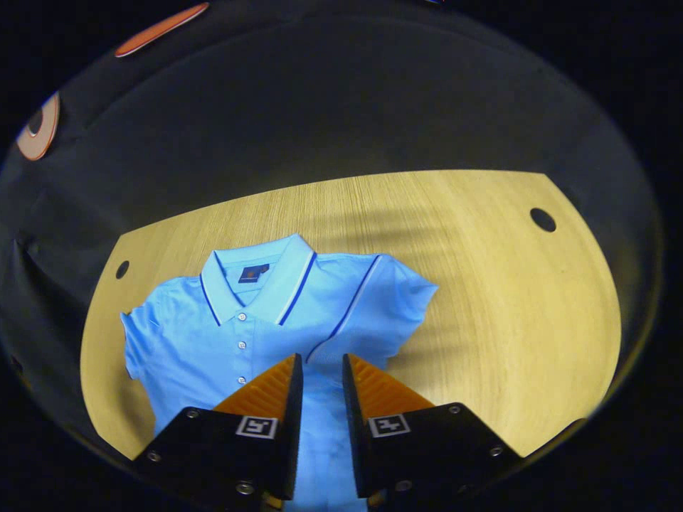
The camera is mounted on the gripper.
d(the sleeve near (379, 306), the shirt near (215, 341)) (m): 0.193
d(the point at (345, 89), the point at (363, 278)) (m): 0.251
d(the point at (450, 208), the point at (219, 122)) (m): 0.342
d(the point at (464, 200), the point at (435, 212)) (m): 0.063
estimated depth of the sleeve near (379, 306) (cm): 22.0
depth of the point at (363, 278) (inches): 9.6
